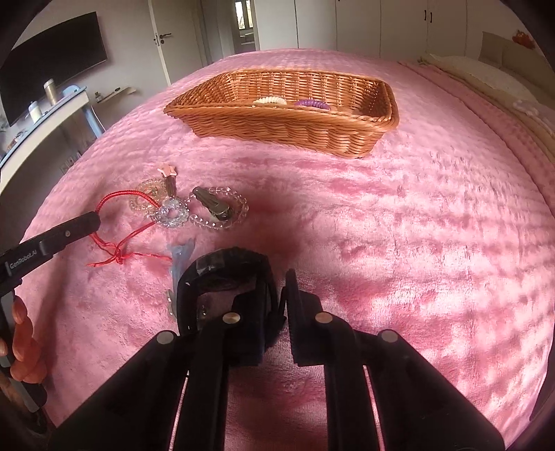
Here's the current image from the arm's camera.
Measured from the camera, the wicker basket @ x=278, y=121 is 20.0 cm away.
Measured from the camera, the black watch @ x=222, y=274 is 10.7 cm away.
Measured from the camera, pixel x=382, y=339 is 6.3 cm away.
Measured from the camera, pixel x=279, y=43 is 142.9 cm away.
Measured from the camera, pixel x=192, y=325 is 10.5 cm away.
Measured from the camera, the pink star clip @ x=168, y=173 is 21.6 cm away.
